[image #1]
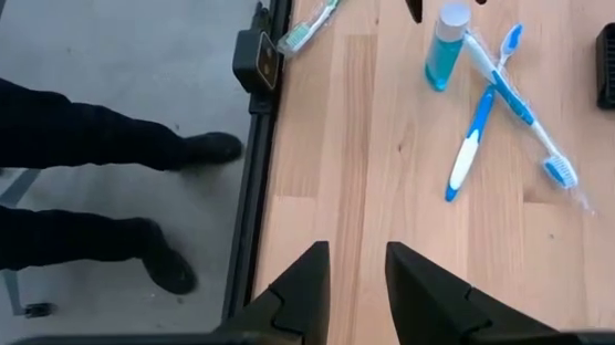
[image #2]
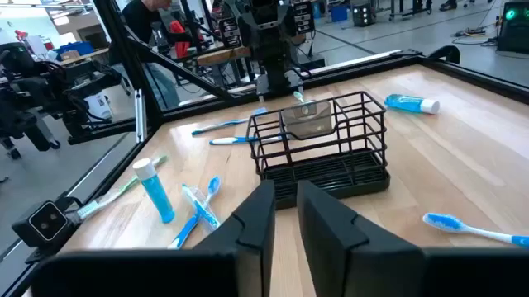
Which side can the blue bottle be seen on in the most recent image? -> left
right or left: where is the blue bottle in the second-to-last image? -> right
